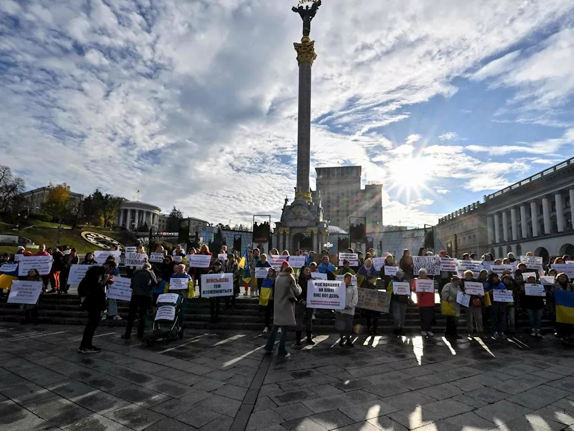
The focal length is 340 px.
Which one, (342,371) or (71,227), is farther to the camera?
(71,227)

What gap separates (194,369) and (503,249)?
7061 centimetres

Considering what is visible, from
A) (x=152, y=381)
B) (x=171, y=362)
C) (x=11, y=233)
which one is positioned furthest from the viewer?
(x=11, y=233)

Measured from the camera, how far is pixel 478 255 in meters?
71.0

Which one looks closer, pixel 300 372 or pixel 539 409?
pixel 539 409

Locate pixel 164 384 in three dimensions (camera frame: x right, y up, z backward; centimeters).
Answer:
(-207, -288, -596)

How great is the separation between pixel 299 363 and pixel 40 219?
283 feet

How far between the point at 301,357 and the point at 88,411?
431 centimetres

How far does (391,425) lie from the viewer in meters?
4.40

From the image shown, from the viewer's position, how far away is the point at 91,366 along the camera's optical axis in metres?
6.96

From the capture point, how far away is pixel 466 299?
9.99 meters

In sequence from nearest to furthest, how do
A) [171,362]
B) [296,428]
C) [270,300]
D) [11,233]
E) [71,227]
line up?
[296,428], [171,362], [270,300], [11,233], [71,227]

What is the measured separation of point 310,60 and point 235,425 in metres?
39.9

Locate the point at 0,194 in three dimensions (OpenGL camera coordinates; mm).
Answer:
(-57401, 4134, -71930)

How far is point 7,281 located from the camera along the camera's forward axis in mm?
13973

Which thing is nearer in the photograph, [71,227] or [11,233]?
[11,233]

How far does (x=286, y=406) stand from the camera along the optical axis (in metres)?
4.98

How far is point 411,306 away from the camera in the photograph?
42.5ft

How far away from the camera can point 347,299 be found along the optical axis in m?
9.25

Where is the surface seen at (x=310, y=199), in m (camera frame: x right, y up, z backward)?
(2.76, 1.78, -38.89)

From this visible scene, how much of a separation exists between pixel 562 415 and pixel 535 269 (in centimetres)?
1229

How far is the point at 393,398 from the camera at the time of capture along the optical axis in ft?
17.4

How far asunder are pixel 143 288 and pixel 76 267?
251 inches
